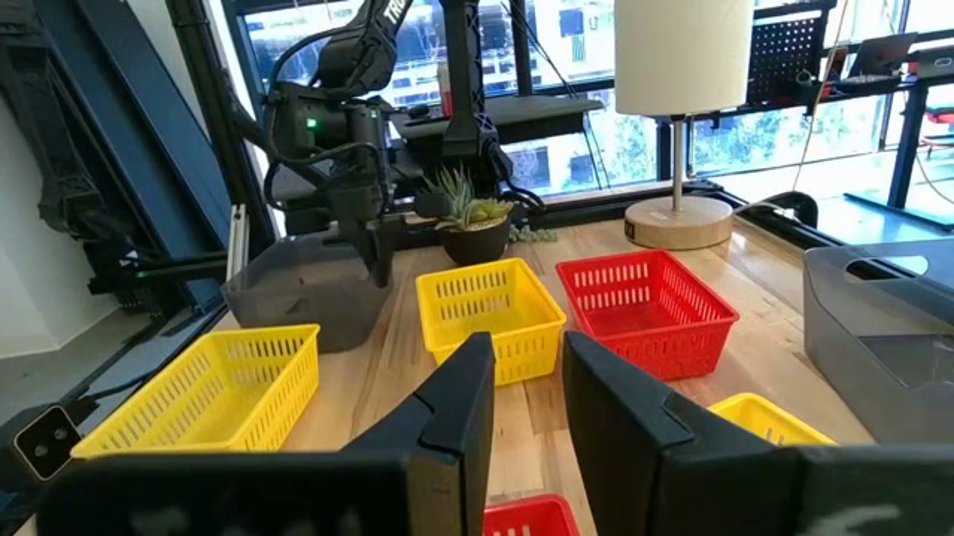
<question>In image coordinates, is the red basket near x=647, y=310 located right or left of the grey basket near x=880, y=328?
[1] left
[2] right</question>
<answer>[1]</answer>
<question>Horizontally in the photo, is the path from the yellow basket near x=488, y=297 to the red basket near x=647, y=310 to the right or to the left?
[1] left
[2] right</question>
<answer>[2]</answer>
